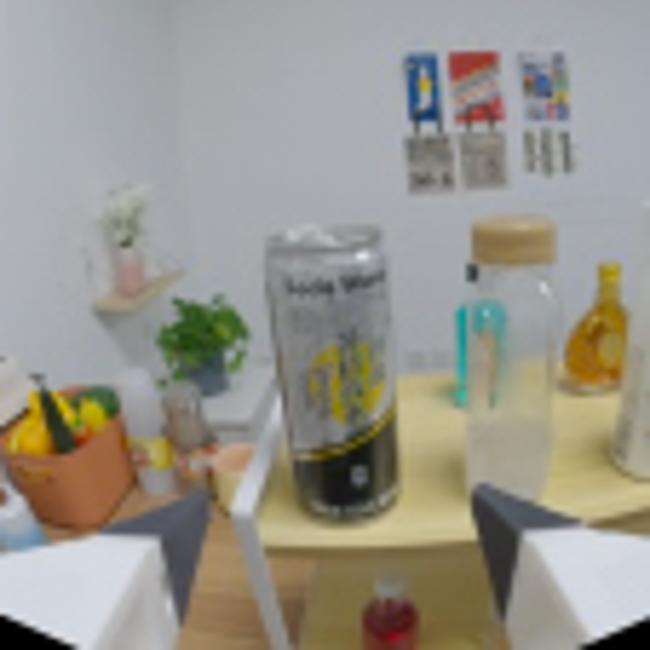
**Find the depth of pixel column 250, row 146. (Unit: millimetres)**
1954

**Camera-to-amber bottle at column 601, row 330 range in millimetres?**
316

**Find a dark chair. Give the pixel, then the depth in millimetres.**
Dark chair not found.

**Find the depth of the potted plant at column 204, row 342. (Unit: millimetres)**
1444

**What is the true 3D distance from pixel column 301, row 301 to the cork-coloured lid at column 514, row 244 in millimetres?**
92

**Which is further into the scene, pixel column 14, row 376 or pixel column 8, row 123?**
pixel column 8, row 123

